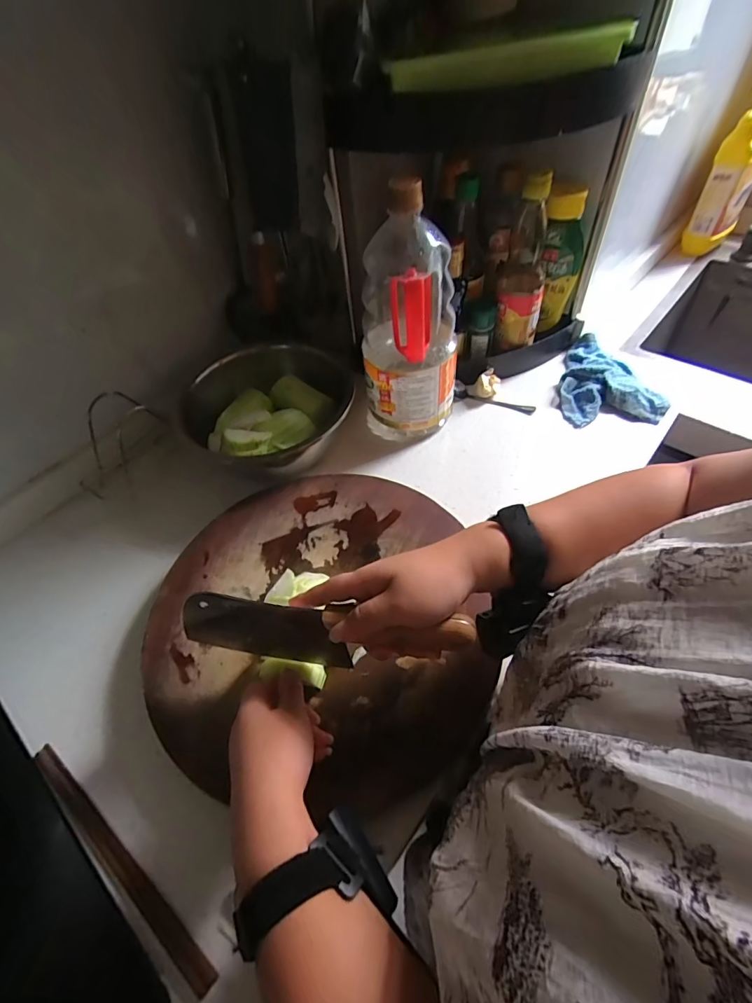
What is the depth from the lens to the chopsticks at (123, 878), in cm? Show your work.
Opposite edges: (38, 752), (211, 989)
Physical size parallel to the image plane: about 23.9 cm
Size in the image = sqrt((211 - 38)^2 + (989 - 752)^2) = 293 px
Focal length: about 440 px
Distance from the camera = focal length * physical size / size in the image = 440 * 23.9 / 293 = 35.9 cm
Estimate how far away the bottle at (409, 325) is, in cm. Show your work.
Opposite edges: (410, 176), (409, 441)
Physical size parallel to the image plane: about 32.4 cm
Size in the image = sqrt((410 - 409)^2 + (441 - 176)^2) = 265 px
Distance from the camera = focal length * physical size / size in the image = 440 * 32.4 / 265 = 53.8 cm
